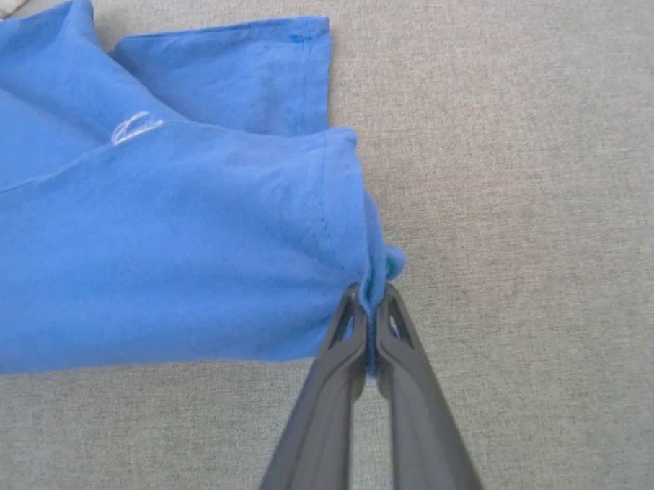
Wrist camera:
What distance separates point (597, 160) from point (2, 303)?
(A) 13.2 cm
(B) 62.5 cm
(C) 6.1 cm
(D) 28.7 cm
D
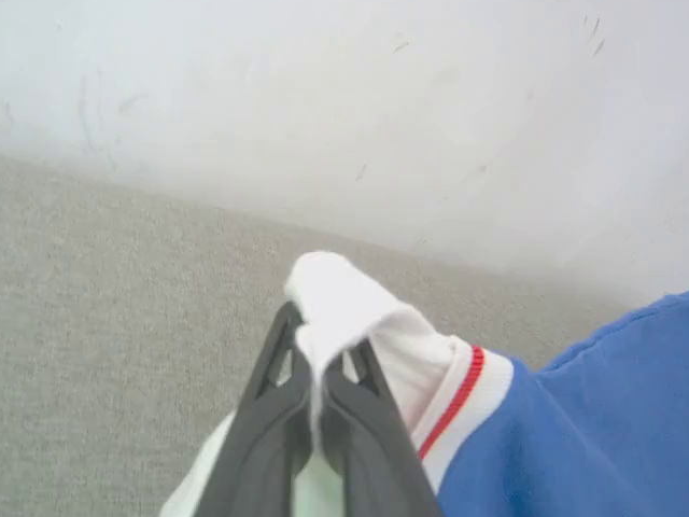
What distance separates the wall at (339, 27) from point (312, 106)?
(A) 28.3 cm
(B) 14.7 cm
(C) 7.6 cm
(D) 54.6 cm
C
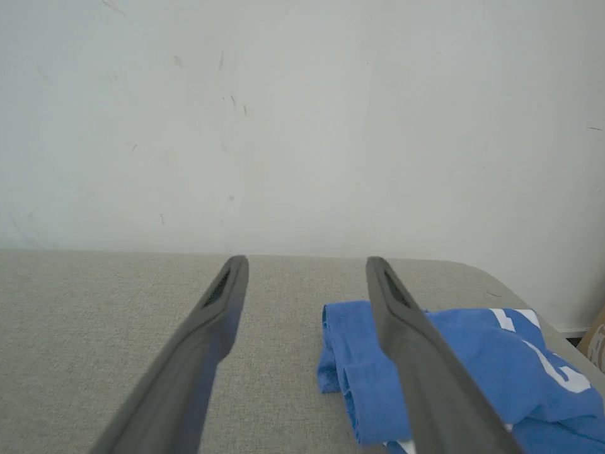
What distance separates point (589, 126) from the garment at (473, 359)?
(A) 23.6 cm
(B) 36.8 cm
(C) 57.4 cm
C
